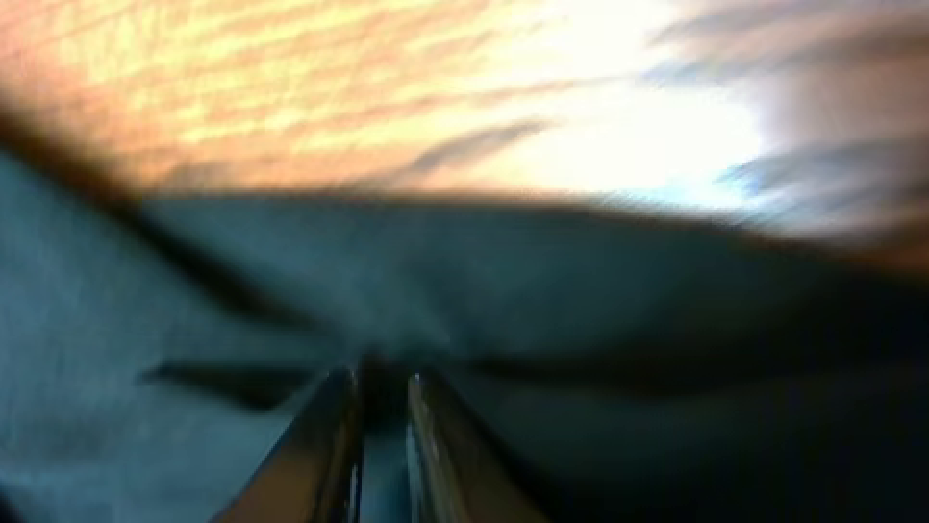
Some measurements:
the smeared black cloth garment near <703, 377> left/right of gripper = Right
